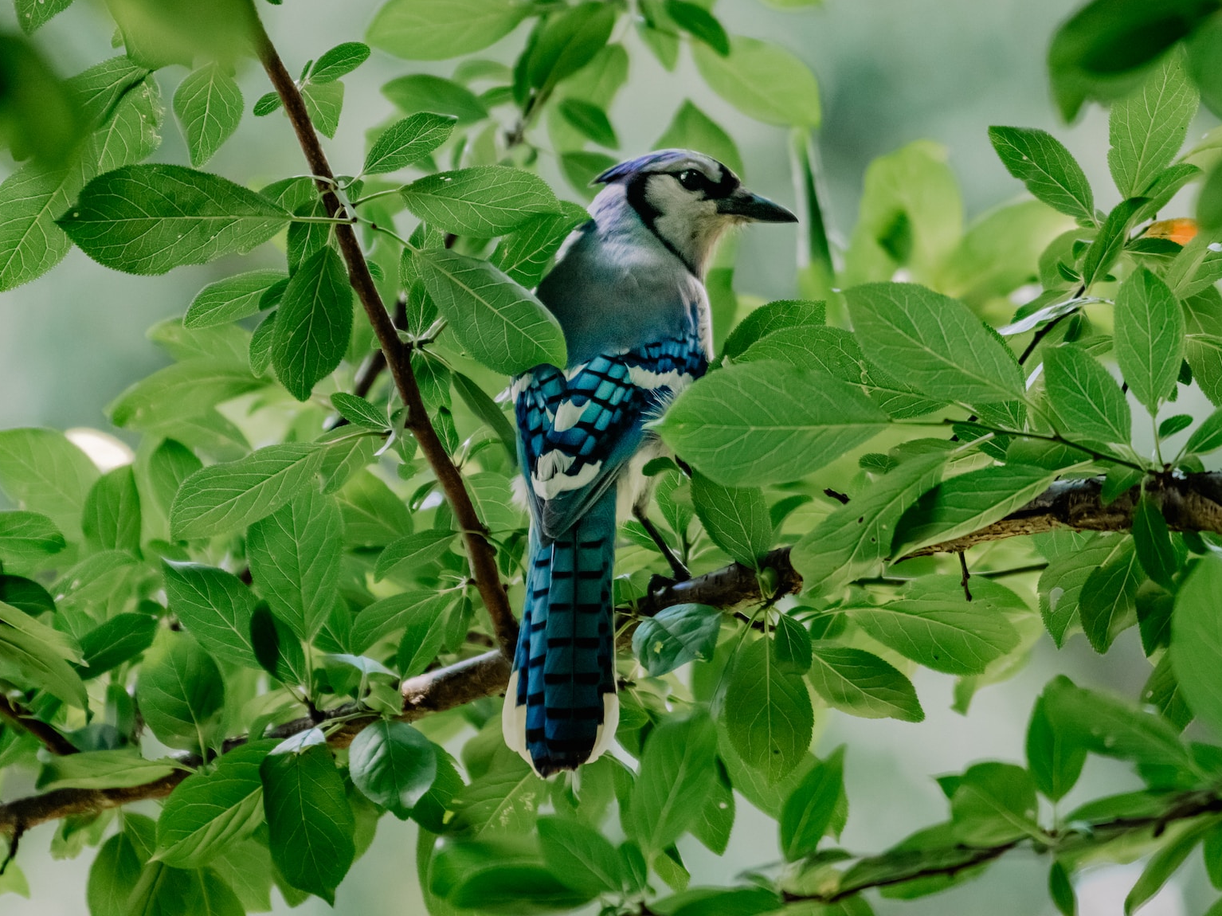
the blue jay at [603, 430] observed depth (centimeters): 73
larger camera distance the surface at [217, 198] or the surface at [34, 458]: surface at [34, 458]
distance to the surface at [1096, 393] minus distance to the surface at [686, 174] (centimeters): -41
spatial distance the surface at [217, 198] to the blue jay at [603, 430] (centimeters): 24
